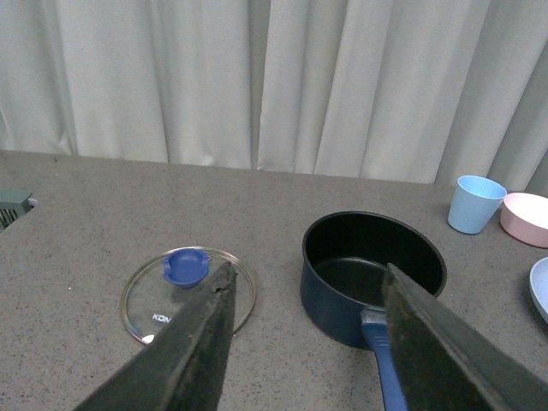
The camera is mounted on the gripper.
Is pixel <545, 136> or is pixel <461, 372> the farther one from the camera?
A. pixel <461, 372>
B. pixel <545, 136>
B.
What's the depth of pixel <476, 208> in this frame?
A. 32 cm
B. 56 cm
B.
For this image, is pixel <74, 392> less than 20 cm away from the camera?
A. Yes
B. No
B.
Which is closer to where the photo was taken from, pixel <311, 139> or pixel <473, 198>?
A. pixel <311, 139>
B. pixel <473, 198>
B.
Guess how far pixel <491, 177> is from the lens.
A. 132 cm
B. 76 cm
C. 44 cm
B.
